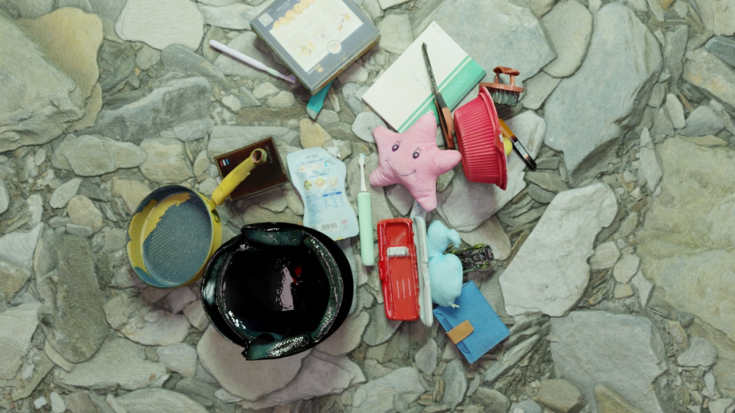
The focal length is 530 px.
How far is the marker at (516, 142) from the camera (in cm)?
104.7
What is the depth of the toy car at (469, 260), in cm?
104.1
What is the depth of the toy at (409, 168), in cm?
100.2
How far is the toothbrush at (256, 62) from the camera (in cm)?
104.1
